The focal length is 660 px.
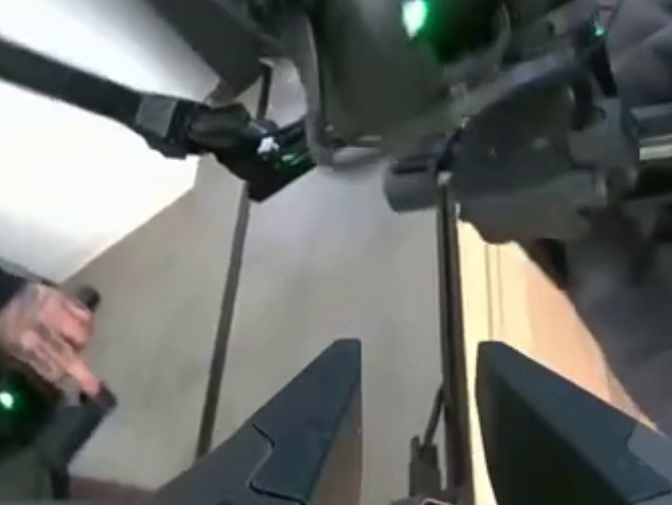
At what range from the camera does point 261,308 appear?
2.053 meters

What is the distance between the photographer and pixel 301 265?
78.72 inches

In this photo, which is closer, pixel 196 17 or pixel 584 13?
pixel 584 13

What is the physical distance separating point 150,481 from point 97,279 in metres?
1.429

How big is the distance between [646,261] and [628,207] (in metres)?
0.030

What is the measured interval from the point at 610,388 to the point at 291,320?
1567 mm

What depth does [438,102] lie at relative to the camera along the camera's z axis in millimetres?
219

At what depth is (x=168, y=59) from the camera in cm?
284.9

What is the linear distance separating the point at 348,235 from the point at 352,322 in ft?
0.987

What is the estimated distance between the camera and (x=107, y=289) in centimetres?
308.3

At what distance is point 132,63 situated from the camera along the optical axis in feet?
9.033

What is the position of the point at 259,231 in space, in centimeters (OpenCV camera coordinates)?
(-26.5, -7.4, 229.2)

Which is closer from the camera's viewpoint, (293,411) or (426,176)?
(293,411)

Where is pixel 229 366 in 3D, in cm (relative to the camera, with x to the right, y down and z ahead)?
(-32.8, 35.2, 203.1)

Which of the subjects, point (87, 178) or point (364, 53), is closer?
point (364, 53)

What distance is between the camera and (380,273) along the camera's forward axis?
5.613ft

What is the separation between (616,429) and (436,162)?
254mm

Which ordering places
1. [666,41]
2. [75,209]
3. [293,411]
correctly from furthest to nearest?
[75,209]
[666,41]
[293,411]

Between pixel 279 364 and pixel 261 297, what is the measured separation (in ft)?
0.968

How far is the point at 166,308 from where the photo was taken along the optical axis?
100.03 inches

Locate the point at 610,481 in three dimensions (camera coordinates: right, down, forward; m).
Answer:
(0.026, 0.022, 0.060)

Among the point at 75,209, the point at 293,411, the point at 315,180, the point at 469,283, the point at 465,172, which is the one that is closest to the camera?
the point at 293,411

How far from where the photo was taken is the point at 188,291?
2479mm
